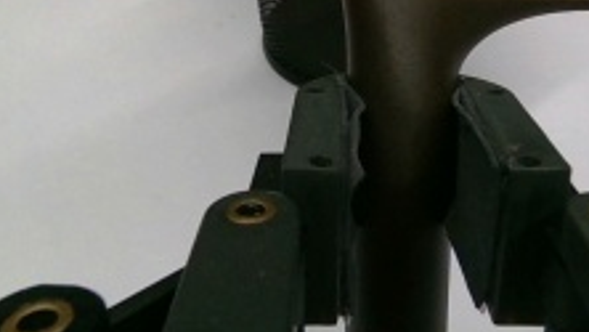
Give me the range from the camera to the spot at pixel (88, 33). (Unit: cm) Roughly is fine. 29 cm.
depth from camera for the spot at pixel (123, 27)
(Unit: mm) 288 mm.
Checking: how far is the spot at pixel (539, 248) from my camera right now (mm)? 78 mm.
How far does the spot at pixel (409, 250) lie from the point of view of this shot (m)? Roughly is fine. 0.10 m.
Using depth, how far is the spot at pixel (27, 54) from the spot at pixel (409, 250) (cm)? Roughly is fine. 24 cm.
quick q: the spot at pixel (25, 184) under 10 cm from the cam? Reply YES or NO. NO.
